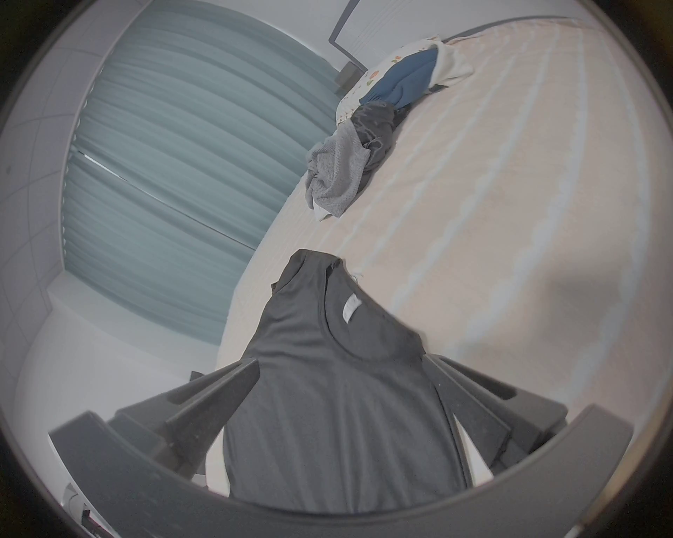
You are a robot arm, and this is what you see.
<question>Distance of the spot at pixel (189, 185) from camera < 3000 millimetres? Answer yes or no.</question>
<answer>yes</answer>
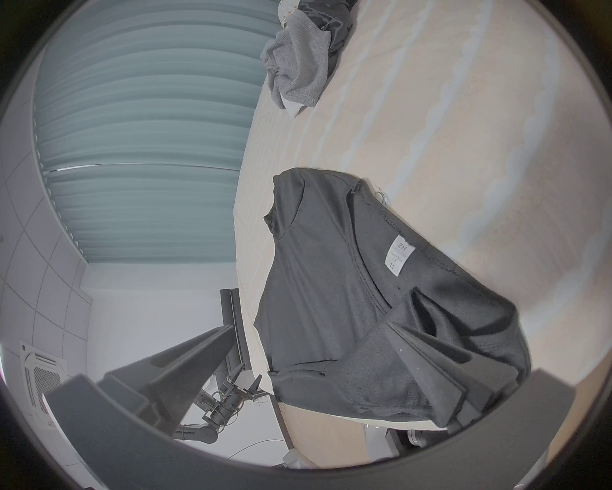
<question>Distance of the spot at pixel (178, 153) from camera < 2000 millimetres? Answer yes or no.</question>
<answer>yes</answer>
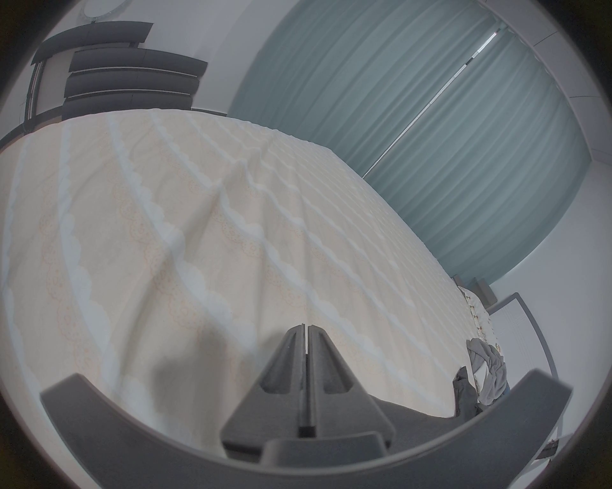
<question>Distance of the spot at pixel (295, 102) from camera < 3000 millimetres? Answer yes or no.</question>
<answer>yes</answer>
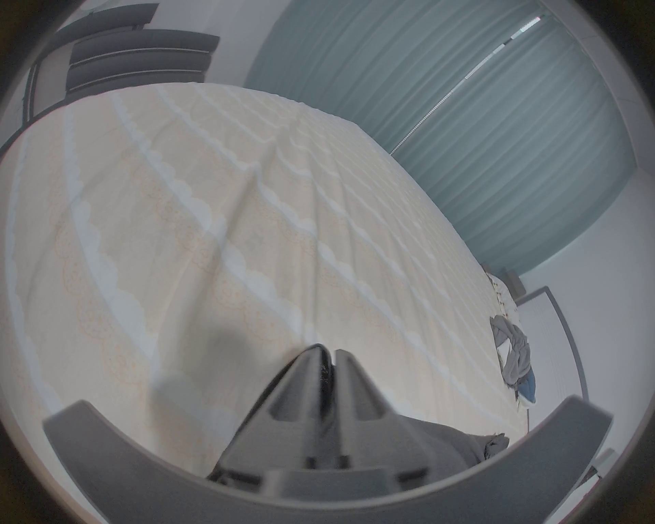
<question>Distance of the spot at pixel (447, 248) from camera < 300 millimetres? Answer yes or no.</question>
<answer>no</answer>
